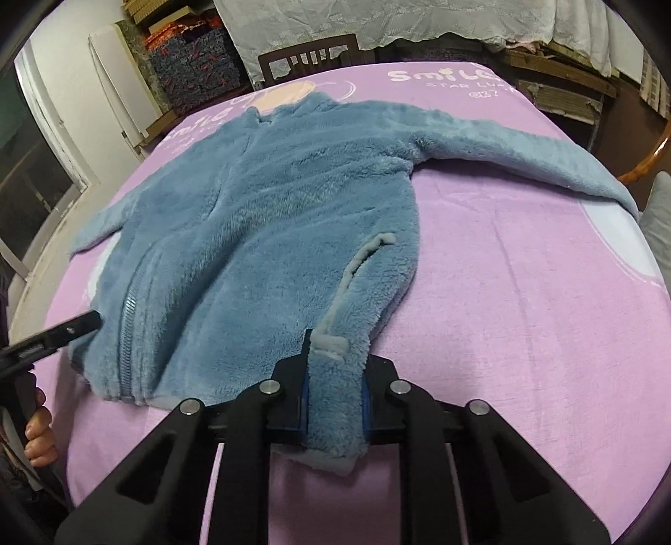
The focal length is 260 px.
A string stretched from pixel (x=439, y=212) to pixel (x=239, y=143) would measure 10.5 inches.
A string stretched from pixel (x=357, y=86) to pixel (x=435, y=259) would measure 16.4 inches.
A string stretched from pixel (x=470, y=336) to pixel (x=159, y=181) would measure 16.3 inches.
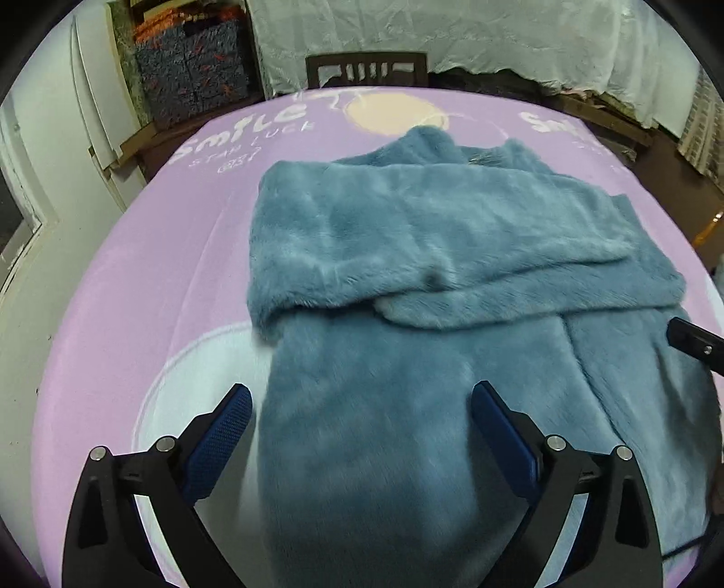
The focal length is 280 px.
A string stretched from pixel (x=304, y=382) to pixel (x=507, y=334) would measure 3.8 inches.
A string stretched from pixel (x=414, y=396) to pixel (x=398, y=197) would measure 4.6 inches.
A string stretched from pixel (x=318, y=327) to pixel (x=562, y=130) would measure 24.0 inches.
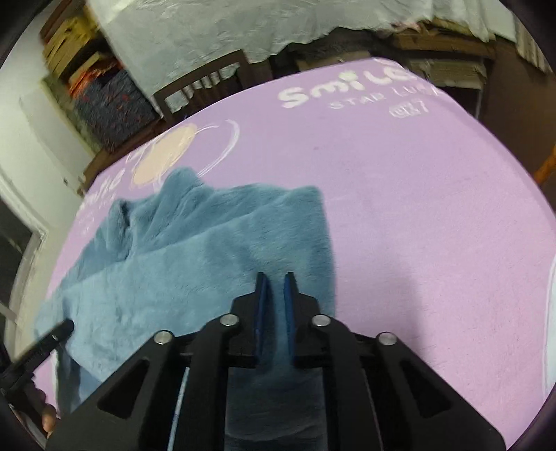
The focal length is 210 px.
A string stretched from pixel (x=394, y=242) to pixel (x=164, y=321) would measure 6.4 inches.
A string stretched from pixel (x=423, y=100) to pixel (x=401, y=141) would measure 4.7 inches.
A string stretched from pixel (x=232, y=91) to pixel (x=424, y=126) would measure 31.9 inches.
